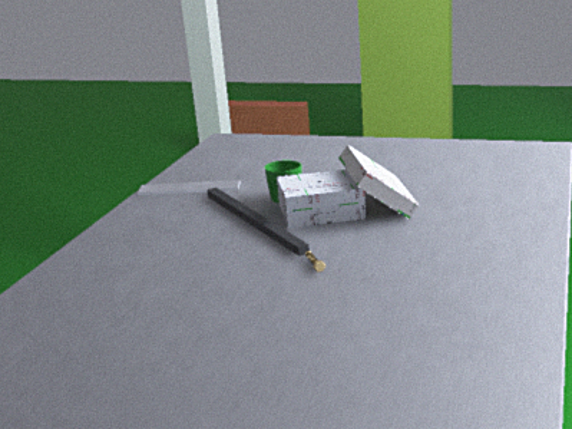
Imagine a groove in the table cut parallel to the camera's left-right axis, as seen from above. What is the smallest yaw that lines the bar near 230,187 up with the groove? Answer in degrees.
2 degrees

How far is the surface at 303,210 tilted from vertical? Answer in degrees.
0 degrees

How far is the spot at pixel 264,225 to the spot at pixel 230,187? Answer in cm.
19cm

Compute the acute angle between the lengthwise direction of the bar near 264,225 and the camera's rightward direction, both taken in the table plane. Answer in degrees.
61 degrees

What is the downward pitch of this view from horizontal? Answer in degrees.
21 degrees

